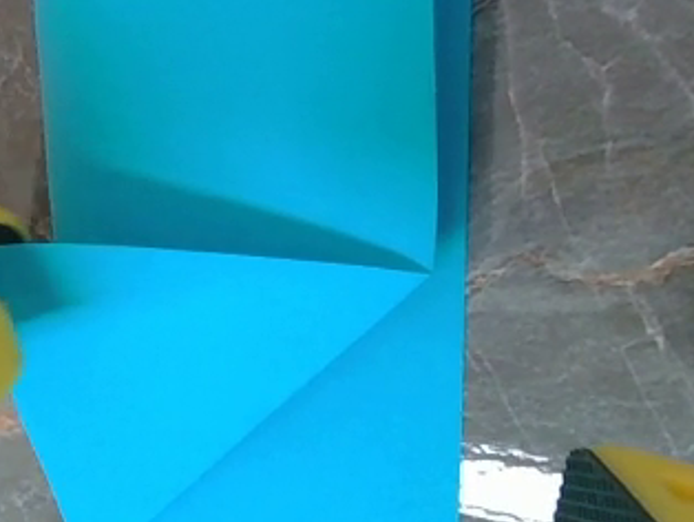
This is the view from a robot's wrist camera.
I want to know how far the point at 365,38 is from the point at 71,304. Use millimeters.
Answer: About 80 millimetres, straight-line.
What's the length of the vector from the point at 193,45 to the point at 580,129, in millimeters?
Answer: Estimated: 67 millimetres.
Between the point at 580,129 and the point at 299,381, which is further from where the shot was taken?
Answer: The point at 299,381.
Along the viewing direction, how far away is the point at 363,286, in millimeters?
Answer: Depth: 137 millimetres.
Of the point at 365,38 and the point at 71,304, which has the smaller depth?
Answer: I'd say the point at 365,38.
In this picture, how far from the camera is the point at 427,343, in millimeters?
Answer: Approximately 135 millimetres.
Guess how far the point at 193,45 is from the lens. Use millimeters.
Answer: Somewhere near 144 millimetres.
